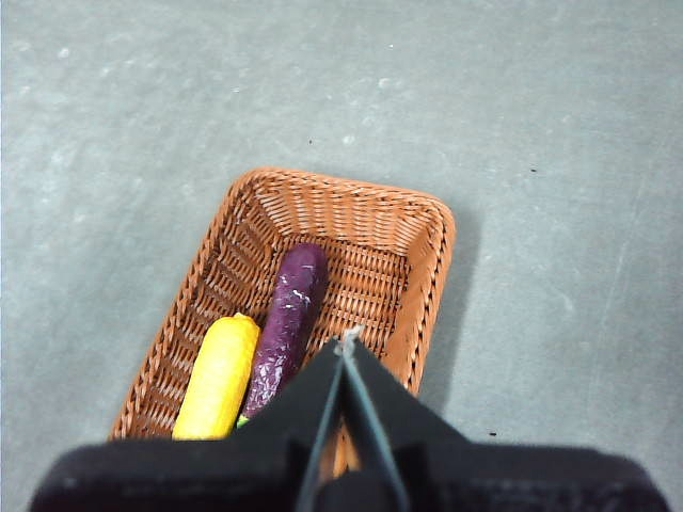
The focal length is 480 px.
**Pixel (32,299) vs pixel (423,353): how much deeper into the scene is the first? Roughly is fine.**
Pixel (32,299) sits 12 centimeters further back.

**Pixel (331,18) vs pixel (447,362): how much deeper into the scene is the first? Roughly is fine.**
Pixel (331,18) sits 20 centimeters further back.

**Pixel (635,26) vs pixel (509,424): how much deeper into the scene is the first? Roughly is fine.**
Pixel (635,26) sits 16 centimeters further back.

